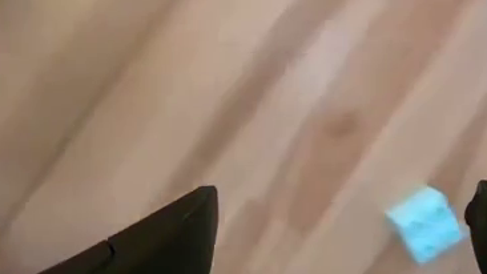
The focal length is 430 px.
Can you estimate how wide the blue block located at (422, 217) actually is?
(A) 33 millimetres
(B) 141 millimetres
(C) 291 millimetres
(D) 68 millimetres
(A)

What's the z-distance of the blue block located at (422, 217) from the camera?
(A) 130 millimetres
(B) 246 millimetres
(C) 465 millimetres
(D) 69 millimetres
(B)

